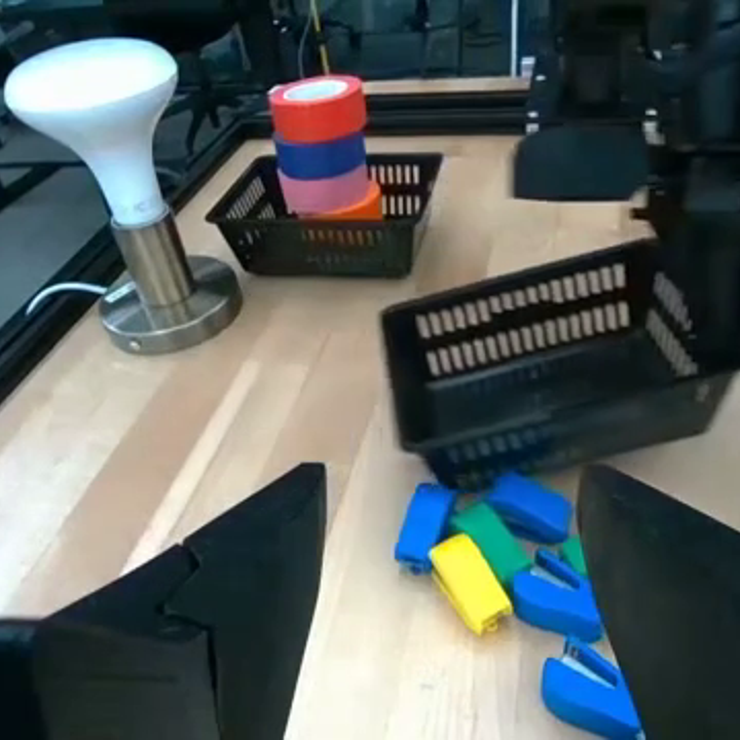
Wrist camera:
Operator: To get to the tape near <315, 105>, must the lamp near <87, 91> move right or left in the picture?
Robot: right
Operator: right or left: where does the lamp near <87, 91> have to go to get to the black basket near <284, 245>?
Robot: right
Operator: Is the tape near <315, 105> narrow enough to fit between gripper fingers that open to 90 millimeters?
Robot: yes
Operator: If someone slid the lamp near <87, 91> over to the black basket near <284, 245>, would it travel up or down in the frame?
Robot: down
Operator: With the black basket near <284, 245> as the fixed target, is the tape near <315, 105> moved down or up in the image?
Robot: down
